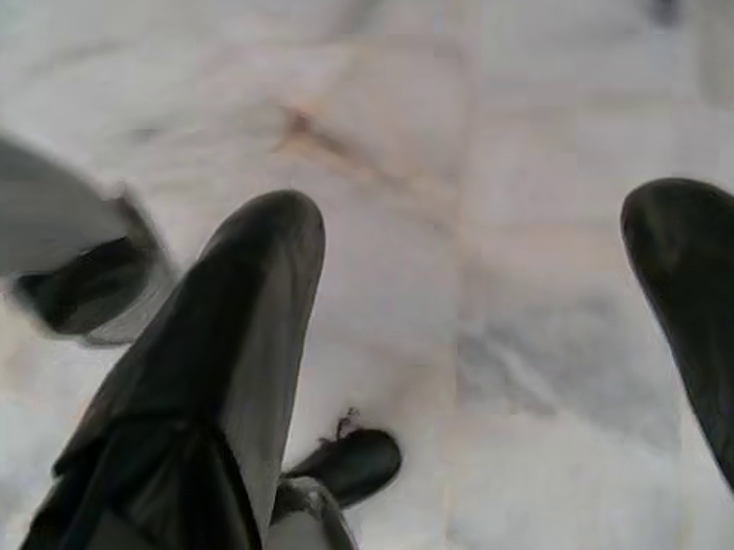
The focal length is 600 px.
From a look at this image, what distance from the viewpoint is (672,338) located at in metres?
0.085

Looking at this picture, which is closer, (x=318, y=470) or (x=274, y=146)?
(x=318, y=470)

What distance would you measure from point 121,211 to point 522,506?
51.1 cm

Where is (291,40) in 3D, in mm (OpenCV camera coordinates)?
(-100, -312, 783)

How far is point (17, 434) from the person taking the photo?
720 millimetres

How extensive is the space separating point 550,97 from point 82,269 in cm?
61.9

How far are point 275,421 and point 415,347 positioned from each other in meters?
0.605

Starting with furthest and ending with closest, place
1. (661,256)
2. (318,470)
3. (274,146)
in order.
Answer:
1. (274,146)
2. (318,470)
3. (661,256)

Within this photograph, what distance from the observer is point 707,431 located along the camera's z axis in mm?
79

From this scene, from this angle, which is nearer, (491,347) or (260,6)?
(491,347)

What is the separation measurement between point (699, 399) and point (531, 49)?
785 mm

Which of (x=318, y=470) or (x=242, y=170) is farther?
(x=242, y=170)

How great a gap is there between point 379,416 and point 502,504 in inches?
6.30

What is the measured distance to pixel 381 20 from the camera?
77.9cm

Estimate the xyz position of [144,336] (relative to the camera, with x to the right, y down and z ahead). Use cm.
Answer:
(-2.7, 0.7, 7.4)

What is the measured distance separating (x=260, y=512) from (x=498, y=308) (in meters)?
0.617

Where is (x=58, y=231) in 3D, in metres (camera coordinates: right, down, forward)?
(-0.154, -0.022, 0.302)

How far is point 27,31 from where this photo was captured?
2.750 ft

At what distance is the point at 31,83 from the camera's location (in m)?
0.832

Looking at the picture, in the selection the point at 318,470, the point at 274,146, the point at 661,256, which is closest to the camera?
the point at 661,256

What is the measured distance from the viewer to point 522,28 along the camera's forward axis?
0.784 metres

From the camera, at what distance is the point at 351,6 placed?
785mm

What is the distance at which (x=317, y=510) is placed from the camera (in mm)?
365
